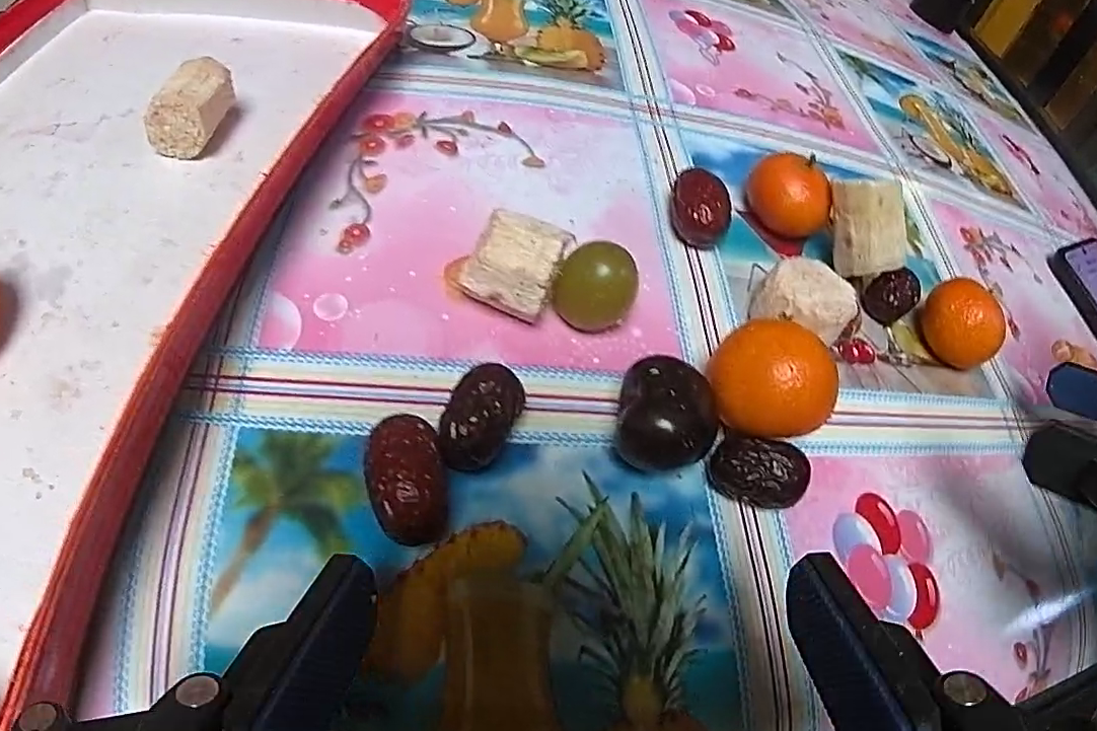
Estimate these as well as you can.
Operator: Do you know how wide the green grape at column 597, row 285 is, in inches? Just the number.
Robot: 0.9
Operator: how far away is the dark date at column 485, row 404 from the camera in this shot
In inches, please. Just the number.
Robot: 5.7
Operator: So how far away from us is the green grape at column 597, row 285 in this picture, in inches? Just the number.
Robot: 6.5
